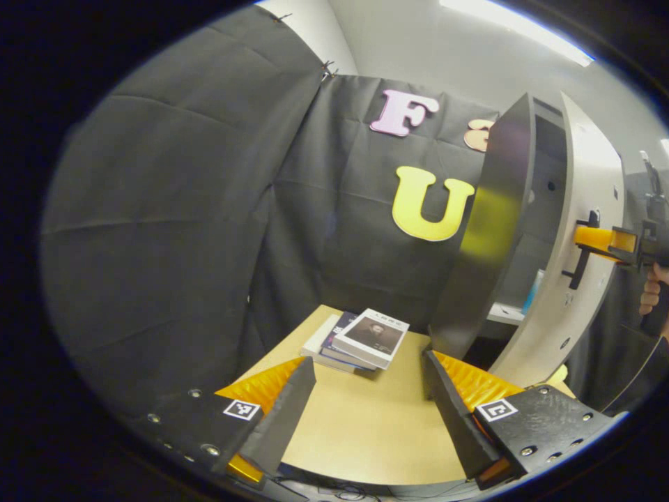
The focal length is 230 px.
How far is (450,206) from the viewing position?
988 mm

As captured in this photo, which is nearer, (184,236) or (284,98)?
(184,236)

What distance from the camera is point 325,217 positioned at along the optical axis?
115.7 centimetres

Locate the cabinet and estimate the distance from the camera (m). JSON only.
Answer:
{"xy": [493, 230], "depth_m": 0.535}

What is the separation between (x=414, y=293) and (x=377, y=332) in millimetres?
388

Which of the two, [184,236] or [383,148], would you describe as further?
[383,148]

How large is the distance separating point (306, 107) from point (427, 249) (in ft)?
3.997

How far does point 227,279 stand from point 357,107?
132.3 cm

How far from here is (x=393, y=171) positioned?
1.075 m

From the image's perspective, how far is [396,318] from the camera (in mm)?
1122

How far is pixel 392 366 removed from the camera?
2.478ft

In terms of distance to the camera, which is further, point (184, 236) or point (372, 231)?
point (372, 231)

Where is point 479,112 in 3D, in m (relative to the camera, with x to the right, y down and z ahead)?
(0.877, -1.033, 0.927)

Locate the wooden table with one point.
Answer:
(357, 432)

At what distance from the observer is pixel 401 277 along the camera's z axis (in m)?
1.091

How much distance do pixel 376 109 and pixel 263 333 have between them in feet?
5.742

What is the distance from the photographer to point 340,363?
698 mm

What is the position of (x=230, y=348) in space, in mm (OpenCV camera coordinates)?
(-612, 608, 1050)

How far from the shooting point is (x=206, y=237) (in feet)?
2.824
